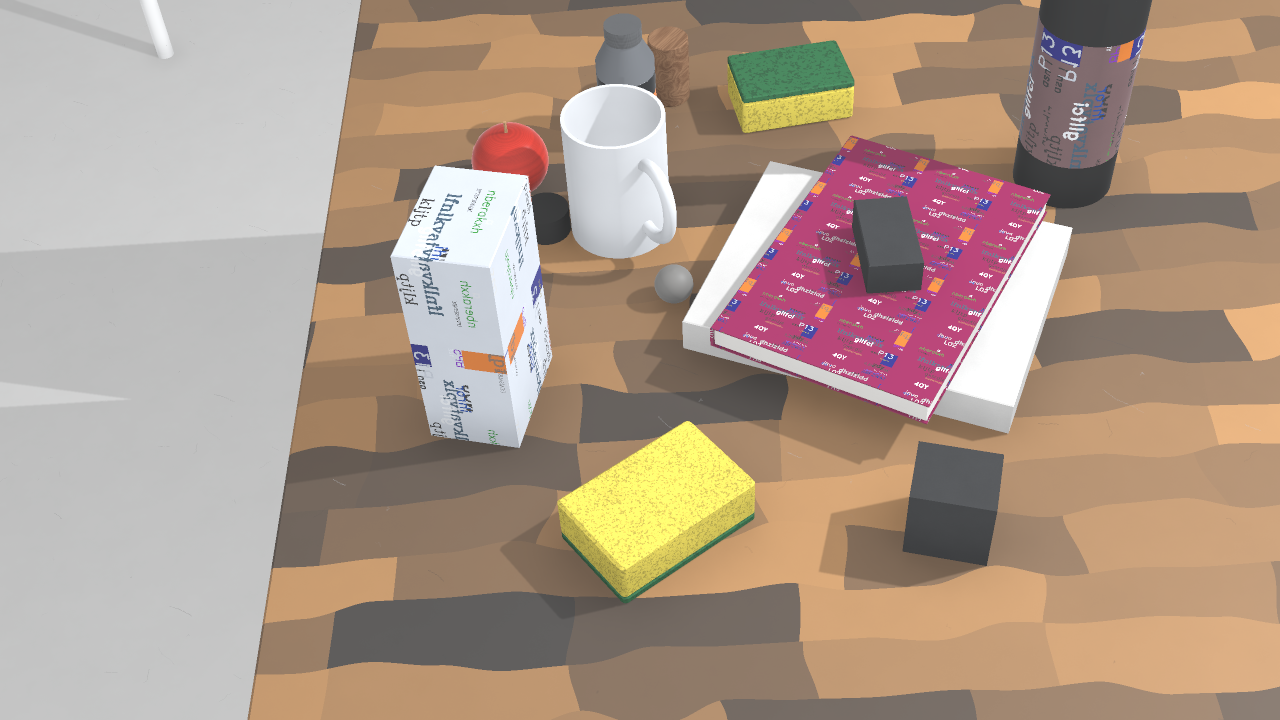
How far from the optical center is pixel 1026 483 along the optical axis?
1.005 meters

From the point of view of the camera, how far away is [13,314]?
2.269 m

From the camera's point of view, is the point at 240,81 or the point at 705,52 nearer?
the point at 705,52

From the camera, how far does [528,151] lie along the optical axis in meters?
1.192

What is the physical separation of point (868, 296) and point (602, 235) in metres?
0.216

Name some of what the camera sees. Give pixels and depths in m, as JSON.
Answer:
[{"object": "block", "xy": [953, 503], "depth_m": 0.926}]

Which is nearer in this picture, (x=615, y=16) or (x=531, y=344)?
(x=531, y=344)

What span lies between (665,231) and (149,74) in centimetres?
182.4

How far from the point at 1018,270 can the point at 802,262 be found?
0.157 m

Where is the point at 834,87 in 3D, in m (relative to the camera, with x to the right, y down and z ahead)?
(0.159, -0.223, 1.251)

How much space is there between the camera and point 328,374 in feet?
3.623

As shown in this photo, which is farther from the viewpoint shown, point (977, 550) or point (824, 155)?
point (824, 155)

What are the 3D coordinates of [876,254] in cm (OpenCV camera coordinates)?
(16.3, -7.3, 105.5)

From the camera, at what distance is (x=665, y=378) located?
108.5cm

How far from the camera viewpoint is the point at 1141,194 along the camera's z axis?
1.194m

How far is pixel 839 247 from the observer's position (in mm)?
1102

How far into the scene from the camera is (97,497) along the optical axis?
201.9cm

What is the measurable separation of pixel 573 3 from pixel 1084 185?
510mm
